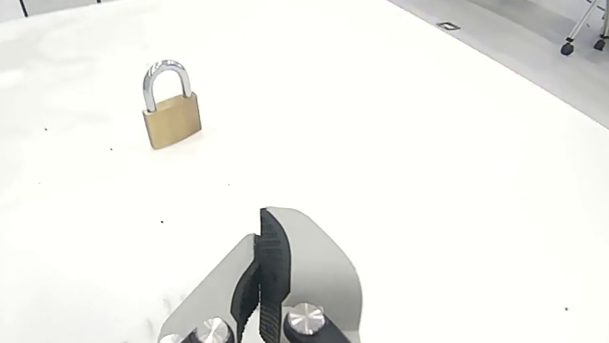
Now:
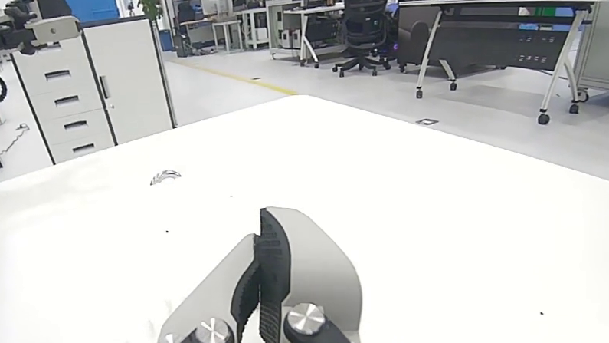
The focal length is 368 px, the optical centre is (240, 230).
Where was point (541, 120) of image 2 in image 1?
[564, 49]
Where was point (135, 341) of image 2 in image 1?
[118, 271]
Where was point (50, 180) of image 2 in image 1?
[17, 39]
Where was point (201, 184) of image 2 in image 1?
[202, 75]
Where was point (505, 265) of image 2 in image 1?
[532, 243]
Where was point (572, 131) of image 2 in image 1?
[591, 69]
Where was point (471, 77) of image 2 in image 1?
out of view
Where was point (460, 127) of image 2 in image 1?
[480, 40]
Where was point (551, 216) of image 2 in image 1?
[588, 192]
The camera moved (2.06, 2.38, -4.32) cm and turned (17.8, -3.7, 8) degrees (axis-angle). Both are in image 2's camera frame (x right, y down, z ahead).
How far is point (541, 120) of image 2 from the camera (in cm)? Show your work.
Match in image 1: (564, 49)
Lens distortion: too large to triangulate
Depth ≈ 221.1 cm
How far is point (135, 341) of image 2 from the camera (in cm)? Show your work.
Match in image 1: (118, 271)
Lens distortion: small
Corrected for the turn = (118, 271) rotated by (-17.8, 3.7, -8) degrees = (149, 410)
Parallax in y = 410 − 341 = 69 px
Pixels from centre = 410 − 230 = 180 px
Depth = (focal length × move down − pixels from centre × move ahead) / parallax = (368 × 2.38 − 180 × (-4.32)) / 69 = (875.84 − (-777.6)) / 69 = 1653.44 / 69 = 24.0 cm
